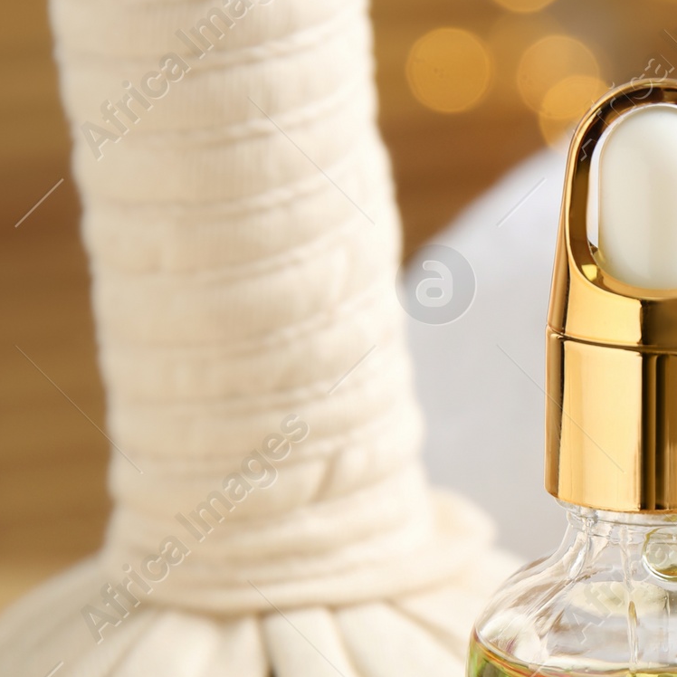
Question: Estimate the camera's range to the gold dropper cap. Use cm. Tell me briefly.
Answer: 26.2 cm.

